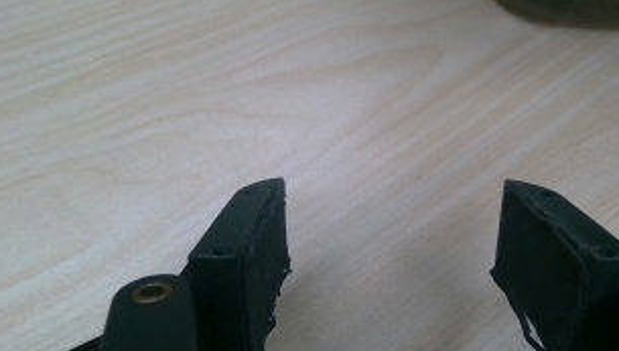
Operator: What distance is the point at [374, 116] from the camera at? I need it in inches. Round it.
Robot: 6in or so.
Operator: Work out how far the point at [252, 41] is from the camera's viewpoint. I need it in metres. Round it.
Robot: The camera is 0.16m from the point at [252, 41].
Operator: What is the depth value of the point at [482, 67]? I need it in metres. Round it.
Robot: I'd say 0.15m.
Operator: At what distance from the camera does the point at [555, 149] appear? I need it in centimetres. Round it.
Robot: The point at [555, 149] sits about 14cm away.
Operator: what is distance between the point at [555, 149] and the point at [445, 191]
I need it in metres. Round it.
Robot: About 0.04m apart.
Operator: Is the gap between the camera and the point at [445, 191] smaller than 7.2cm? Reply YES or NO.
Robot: NO
